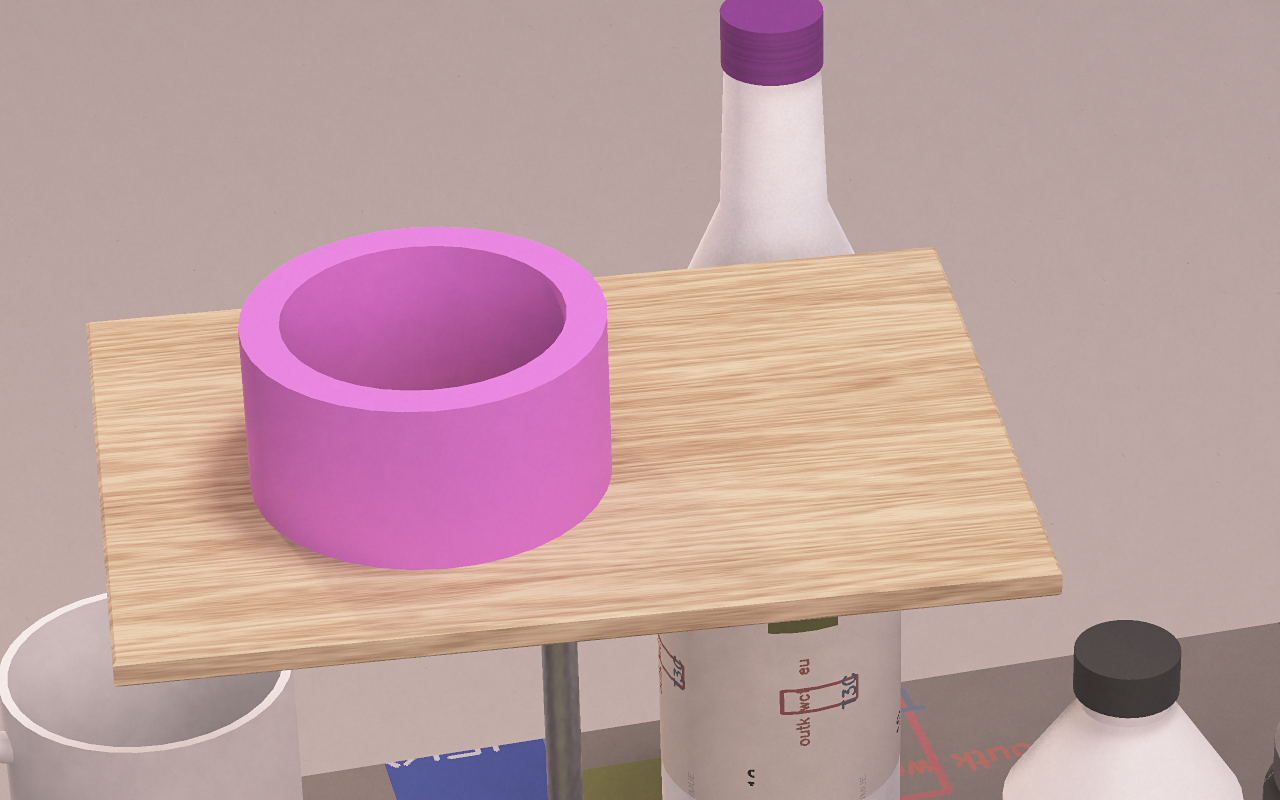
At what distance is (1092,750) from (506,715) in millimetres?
1935

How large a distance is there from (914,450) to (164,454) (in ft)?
0.665

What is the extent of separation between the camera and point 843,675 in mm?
1478

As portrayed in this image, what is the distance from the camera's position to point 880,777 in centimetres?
151.1

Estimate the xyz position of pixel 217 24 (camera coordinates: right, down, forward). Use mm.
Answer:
(-366, -325, 4180)

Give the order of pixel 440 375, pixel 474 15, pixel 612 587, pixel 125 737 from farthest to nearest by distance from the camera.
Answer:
pixel 474 15 > pixel 125 737 > pixel 440 375 > pixel 612 587

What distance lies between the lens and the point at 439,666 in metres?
3.324

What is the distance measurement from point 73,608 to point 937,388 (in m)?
0.334

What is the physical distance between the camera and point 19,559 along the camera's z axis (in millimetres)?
3454

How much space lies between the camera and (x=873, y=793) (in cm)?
151.1

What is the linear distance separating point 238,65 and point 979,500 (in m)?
2.885

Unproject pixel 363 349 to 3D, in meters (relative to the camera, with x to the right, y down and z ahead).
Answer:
(-0.075, -0.014, 1.314)

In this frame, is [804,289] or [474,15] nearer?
[804,289]

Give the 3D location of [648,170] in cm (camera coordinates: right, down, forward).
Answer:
(0.7, -18.7, 393.3)

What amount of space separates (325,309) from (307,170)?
2659 millimetres

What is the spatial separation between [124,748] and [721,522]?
0.267 metres

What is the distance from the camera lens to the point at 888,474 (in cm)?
128.9

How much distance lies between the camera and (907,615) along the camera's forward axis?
11.037 feet

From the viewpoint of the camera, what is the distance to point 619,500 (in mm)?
1281

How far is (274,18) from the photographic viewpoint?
4.187 m

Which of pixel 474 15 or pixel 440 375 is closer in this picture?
pixel 440 375

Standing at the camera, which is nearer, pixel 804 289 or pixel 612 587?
pixel 612 587

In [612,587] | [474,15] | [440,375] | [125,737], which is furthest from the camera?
[474,15]
